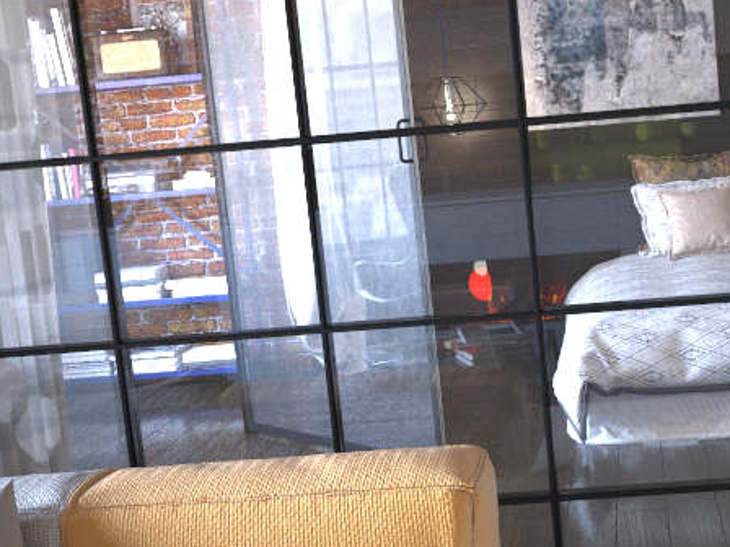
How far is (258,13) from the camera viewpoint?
9.38 ft

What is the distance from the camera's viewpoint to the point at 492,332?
2.85 metres

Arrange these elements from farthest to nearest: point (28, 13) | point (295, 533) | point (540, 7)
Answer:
point (28, 13)
point (540, 7)
point (295, 533)

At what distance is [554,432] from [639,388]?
0.19 m

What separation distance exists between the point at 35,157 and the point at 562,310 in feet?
3.57

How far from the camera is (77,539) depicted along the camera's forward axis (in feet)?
8.05

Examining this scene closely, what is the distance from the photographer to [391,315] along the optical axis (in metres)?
2.88

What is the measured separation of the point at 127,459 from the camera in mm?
3016

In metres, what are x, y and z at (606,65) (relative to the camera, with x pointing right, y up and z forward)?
(0.46, 0.40, 2.75)

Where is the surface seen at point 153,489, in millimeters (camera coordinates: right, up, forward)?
(-354, -367, 2500)

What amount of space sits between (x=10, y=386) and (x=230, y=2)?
901mm

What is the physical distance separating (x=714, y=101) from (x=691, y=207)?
21 cm

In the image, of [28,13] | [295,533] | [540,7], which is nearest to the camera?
[295,533]

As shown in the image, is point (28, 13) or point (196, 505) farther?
point (28, 13)

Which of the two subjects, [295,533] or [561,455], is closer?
[295,533]

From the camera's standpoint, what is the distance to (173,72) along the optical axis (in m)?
2.90

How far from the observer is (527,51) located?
9.10 feet

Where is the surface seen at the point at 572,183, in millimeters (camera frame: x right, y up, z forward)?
(403, 176, 2788)

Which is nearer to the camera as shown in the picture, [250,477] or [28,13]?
[250,477]

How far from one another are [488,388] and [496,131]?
509 millimetres

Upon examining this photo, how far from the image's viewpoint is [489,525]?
2413 millimetres

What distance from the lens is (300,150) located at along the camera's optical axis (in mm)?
2876

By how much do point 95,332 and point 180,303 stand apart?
0.19 meters
